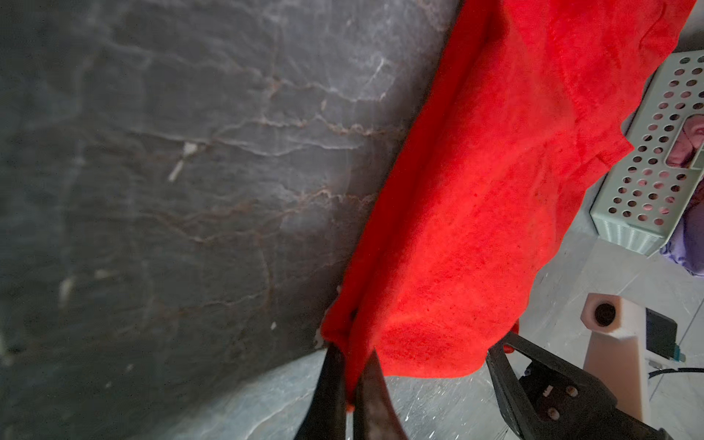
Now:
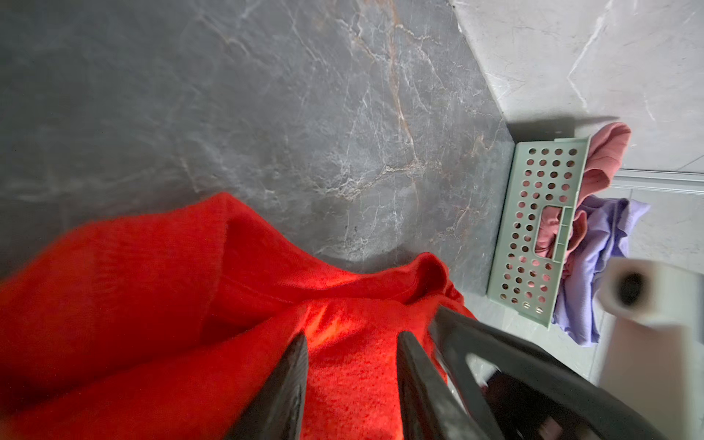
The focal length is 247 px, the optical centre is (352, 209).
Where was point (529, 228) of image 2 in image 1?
[663, 139]
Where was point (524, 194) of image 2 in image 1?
[664, 105]
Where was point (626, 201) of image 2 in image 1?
out of view
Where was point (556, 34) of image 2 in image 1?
out of view
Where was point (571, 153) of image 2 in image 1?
out of view
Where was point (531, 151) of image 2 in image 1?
[684, 60]
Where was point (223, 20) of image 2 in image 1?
out of view
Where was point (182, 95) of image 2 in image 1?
out of view
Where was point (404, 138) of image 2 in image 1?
out of view
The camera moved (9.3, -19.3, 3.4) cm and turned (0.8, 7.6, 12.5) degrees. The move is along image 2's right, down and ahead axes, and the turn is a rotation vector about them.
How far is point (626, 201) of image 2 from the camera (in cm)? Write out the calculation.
Same point in image 1: out of view, so can't triangulate
Depth ≈ 30.1 cm
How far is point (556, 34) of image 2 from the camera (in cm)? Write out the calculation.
Same point in image 1: out of view, so can't triangulate
Depth ≈ 20.3 cm
